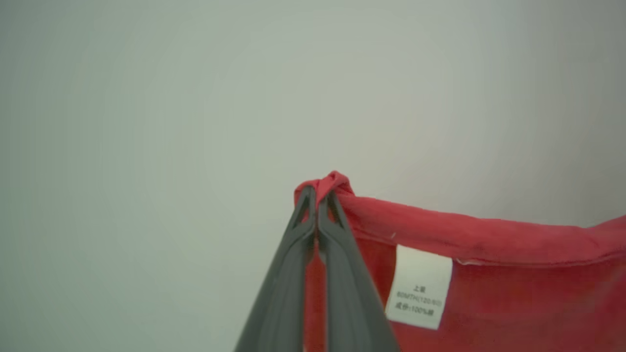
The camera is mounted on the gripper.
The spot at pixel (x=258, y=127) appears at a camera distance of 35.9 centimetres.
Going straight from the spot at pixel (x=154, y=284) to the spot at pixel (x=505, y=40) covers 63.9 centimetres.
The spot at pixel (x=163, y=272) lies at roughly 31.9 centimetres from the camera.
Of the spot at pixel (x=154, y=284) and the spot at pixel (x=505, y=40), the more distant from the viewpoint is the spot at pixel (x=505, y=40).
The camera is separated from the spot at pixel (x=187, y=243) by 32.8 centimetres.
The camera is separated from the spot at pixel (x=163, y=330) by 32.4 centimetres.
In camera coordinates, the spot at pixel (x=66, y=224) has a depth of 29.0 centimetres.
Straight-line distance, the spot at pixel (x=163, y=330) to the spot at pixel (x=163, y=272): 8.6 centimetres.
